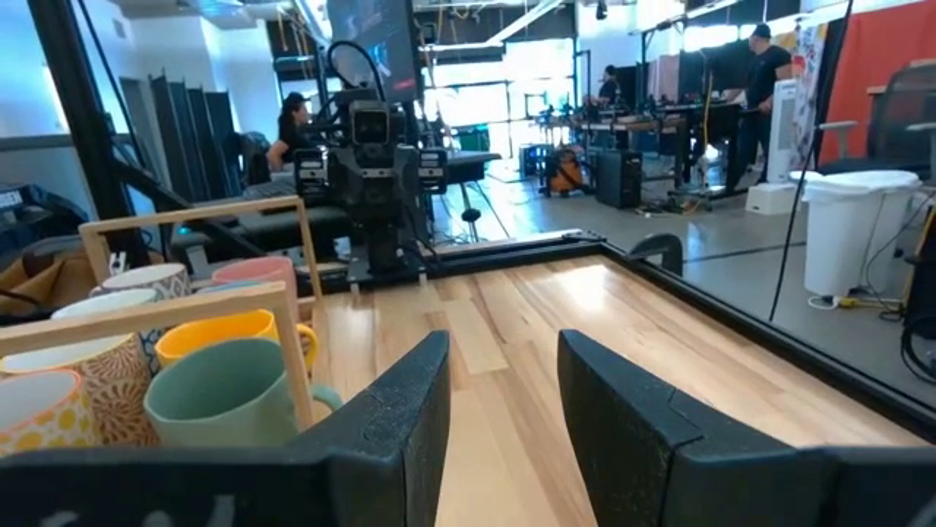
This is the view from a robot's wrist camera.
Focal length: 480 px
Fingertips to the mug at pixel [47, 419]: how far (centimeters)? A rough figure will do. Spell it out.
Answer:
Thirty-one centimetres
